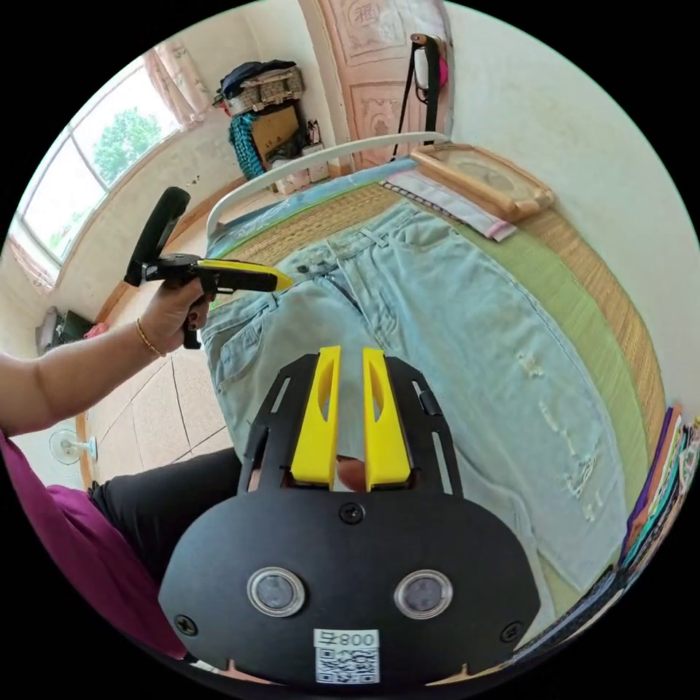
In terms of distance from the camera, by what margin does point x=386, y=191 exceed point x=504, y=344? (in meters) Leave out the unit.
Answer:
0.160
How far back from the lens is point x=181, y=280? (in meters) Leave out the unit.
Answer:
0.174
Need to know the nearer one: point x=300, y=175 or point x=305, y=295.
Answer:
point x=305, y=295
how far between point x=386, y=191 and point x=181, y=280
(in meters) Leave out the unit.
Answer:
0.510
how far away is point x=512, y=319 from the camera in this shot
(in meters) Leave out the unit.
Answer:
0.275
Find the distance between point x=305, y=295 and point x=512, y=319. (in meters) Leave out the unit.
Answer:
0.342
